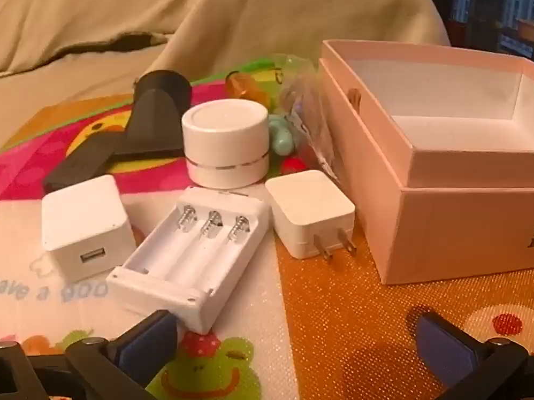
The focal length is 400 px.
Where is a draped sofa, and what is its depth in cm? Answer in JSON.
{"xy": [79, 19], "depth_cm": 80.7}
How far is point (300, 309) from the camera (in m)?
0.164
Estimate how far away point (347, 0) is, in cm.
38.2
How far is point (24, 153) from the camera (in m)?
0.277
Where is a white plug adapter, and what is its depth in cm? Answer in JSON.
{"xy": [312, 214], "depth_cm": 18.1}
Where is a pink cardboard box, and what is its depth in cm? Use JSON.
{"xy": [496, 174], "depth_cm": 14.2}
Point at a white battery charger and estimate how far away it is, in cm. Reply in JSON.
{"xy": [191, 254], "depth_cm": 18.4}
